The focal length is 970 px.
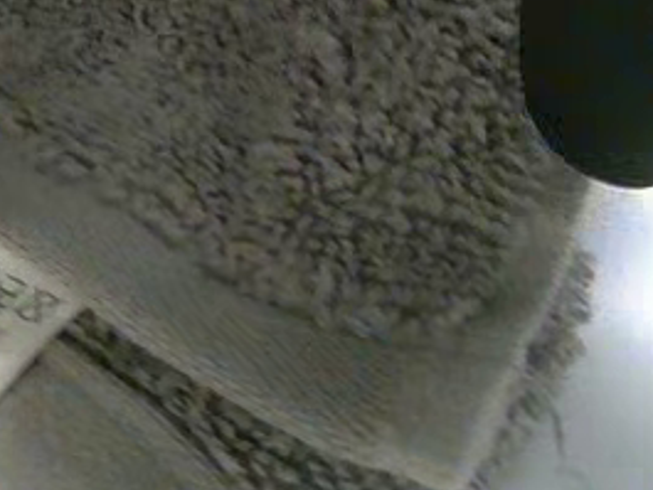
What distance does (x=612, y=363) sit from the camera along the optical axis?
126 mm

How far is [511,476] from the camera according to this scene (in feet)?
0.408

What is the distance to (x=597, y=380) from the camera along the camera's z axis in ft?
0.413

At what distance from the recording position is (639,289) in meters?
0.129

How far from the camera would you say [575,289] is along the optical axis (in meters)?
0.129
